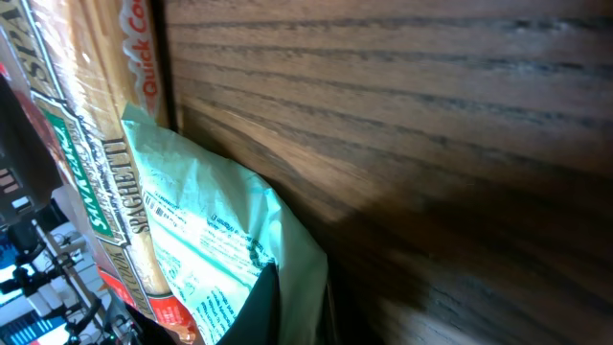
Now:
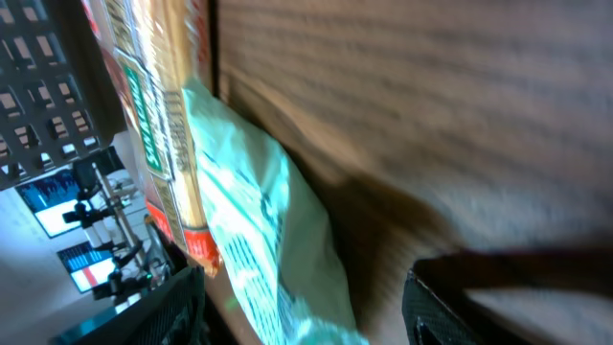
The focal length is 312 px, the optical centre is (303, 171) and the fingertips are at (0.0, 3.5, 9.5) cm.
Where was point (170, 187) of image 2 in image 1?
[125, 252]
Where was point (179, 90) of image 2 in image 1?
[122, 131]
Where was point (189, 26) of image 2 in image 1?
[128, 53]
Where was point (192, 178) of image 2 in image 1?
[150, 237]
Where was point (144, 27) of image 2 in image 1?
[65, 60]
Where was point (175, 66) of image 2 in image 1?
[115, 104]
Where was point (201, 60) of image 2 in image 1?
[150, 94]
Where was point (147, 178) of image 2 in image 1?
[94, 243]
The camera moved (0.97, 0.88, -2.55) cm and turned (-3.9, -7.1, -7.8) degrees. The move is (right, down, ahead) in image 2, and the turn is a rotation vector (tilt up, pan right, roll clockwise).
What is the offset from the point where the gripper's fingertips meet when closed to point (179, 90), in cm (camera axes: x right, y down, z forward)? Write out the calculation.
Same point in image 1: (122, 131)
Lens distortion: small
Without the rotation = (122, 131) rotated by (3.9, 7.1, 7.8) degrees = (176, 92)
Parallax in x = 176 - 179 = -3 px, too small to triangulate
Depth by eye ≈ 13.7 cm
Right of the camera = (x - centre x) · depth / focal length = (179 - 303) · 13.7 / 312 = -5.4 cm
Down from the camera = (y - centre y) · depth / focal length = (90 - 171) · 13.7 / 312 = -3.6 cm
Offset = (right, down, depth) - fingertips = (-5.4, -3.6, 13.7) - (0.0, 3.5, 9.5) = (-5.4, -7.1, 4.2) cm
Between the fingers? no
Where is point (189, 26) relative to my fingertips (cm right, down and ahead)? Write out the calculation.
Same point in image 1: (128, 53)
Lens distortion: small
Without the rotation = (128, 53) rotated by (3.9, 7.1, 7.8) degrees = (189, 16)
Parallax in y = 16 - 26 = -10 px
Pixels from centre = 16 - 171 = -155 px
Depth = (focal length · move down - pixels from centre · move ahead) / parallax = (312 · 0.88 - (-155) · (-2.55)) / (-10) = (274.56 - 395.25) / (-10) = -120.69 / (-10) = 12.1 cm
Right of the camera = (x - centre x) · depth / focal length = (189 - 303) · 12.1 / 312 = -4.4 cm
Down from the camera = (y - centre y) · depth / focal length = (26 - 171) · 12.1 / 312 = -5.6 cm
Offset = (right, down, depth) - fingertips = (-4.4, -5.6, 12.1) - (0.0, 3.5, 9.5) = (-4.4, -9.1, 2.6) cm
Between the fingers? no
